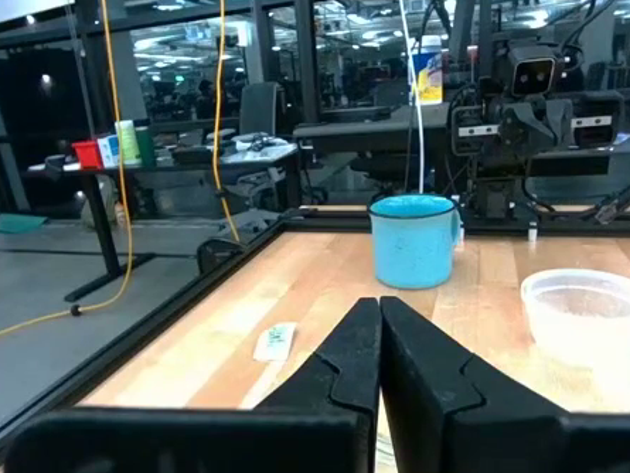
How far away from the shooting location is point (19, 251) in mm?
3641

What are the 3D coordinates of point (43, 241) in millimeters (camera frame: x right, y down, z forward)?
(-2253, 42, 3834)

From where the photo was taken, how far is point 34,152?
4208mm

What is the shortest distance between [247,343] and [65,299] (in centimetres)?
257.3

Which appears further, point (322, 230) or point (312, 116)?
point (312, 116)

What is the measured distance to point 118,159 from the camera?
2.277m

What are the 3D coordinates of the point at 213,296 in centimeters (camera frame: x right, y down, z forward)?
(-13.2, 7.8, 59.9)

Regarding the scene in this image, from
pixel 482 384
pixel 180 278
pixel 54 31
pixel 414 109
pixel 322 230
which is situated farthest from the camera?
pixel 54 31

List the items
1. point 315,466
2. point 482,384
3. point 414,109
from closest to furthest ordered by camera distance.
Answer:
point 315,466, point 482,384, point 414,109

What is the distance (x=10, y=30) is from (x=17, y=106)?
0.626m

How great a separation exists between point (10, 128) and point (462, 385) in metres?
5.080

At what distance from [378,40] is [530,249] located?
2588mm

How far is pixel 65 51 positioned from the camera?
384.5cm

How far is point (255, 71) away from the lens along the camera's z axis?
11.839ft

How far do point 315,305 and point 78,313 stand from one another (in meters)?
2.318

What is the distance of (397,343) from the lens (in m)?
0.084

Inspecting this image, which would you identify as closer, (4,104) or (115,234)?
(115,234)

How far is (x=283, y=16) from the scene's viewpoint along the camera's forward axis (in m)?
3.417

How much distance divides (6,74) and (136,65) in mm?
1231

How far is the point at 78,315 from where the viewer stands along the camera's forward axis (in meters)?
2.443

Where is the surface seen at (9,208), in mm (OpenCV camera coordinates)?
(-2942, -265, 4455)

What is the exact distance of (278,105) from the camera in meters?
3.112

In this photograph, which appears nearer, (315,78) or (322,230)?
(322,230)
